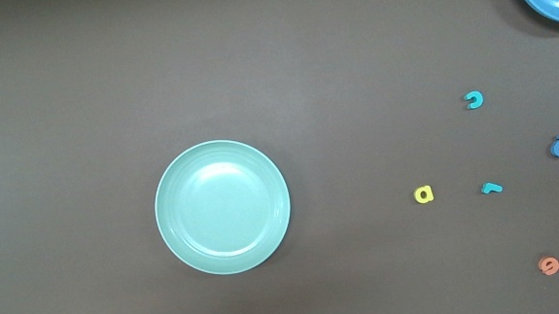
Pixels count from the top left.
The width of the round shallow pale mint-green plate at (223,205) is 19.6 cm.
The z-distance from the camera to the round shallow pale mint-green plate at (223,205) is 56.8 cm.
